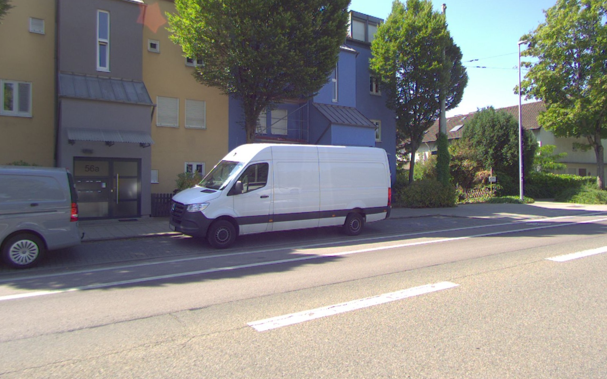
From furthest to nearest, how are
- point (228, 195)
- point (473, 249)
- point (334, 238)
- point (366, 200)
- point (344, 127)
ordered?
point (344, 127), point (366, 200), point (334, 238), point (228, 195), point (473, 249)

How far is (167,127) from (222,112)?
2712mm

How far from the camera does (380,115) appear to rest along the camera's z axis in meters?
24.4

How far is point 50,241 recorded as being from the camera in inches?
308

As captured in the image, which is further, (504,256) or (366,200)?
(366,200)

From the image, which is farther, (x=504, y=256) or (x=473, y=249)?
(x=473, y=249)

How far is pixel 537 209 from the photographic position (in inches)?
813

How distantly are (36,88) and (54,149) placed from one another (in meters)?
2.24

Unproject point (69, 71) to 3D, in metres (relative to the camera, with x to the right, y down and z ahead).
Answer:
(-8.45, -4.09, 13.75)

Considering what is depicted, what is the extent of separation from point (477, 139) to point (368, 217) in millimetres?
21335

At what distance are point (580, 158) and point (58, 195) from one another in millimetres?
52063

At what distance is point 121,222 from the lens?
39.9 feet

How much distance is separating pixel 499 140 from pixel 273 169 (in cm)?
2409

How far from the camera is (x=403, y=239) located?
33.9ft

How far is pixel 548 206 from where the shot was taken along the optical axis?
22500 millimetres

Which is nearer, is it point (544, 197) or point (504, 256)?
point (504, 256)

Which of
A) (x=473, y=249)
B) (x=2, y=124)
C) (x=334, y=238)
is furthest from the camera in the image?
(x=2, y=124)

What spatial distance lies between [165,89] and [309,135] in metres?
7.39

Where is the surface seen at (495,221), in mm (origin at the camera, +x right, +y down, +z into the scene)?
(7015, 1120, 15047)

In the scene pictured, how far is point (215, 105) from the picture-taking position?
59.6 ft

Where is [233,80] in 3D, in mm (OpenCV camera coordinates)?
(-2702, -4005, 14975)

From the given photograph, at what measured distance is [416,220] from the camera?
15.1 metres

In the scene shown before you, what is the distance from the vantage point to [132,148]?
13774mm
